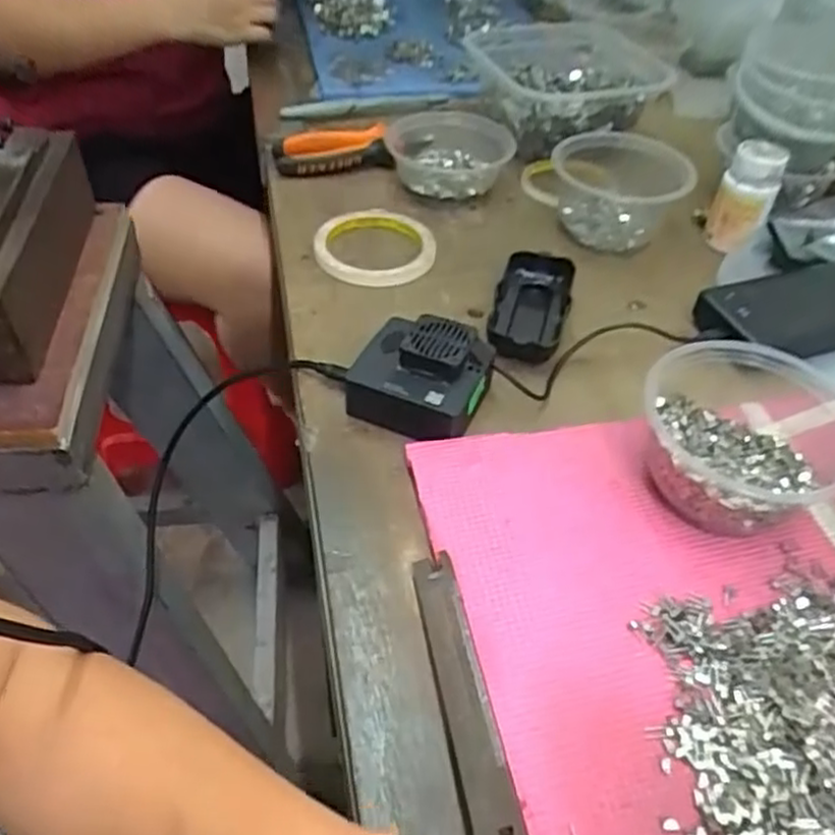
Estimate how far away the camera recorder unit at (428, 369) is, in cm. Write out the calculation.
Opposite edges: (345, 376), (492, 376)
Real size: about 9.4 cm
Size in pixels = 492 - 345 = 147 px
Focal length: about 740 px
Distance from the camera = focal length * real size / size in pixels = 740 * 9.4 / 147 = 47.3 cm
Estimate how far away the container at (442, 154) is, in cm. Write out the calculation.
Opposite edges: (385, 146), (516, 146)
Real size: about 12.2 cm
Size in pixels = 516 - 385 = 131 px
Distance from the camera = focal length * real size / size in pixels = 740 * 12.2 / 131 = 68.9 cm
